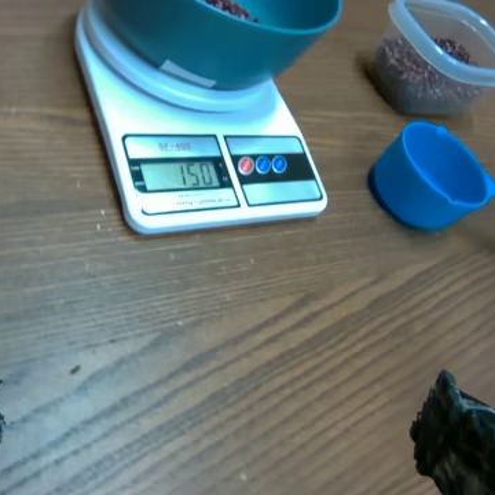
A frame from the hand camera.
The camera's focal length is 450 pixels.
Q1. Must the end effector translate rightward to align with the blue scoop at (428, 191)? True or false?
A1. true

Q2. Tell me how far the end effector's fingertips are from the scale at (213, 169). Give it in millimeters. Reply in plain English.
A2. Measured at the fingertips, my distance to the scale at (213, 169) is 216 mm.

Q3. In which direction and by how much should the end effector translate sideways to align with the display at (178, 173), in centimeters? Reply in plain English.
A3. The off-center distance of the display at (178, 173) from the gripper centerline is 2.4 cm to the left.

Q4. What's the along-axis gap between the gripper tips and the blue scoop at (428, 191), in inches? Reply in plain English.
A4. The blue scoop at (428, 191) lies ahead of the gripper tips, along the gripper axis, by 9.8 in.

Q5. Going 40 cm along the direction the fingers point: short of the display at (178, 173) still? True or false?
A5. false

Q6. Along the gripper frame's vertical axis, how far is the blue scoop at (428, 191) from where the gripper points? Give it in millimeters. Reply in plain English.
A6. For the arm to point straight at the blue scoop at (428, 191), its up/down shift in the gripper's frame is 37 mm down.

